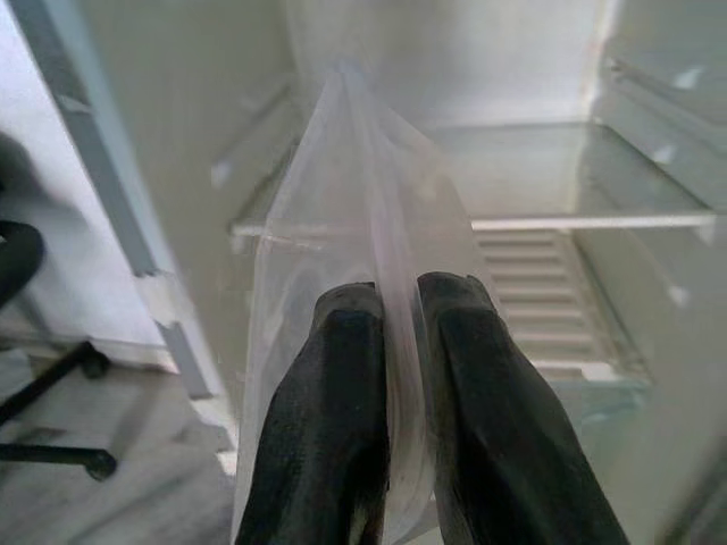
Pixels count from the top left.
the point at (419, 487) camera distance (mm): 79
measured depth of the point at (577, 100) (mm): 529
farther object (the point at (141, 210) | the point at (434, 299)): point at (141, 210)
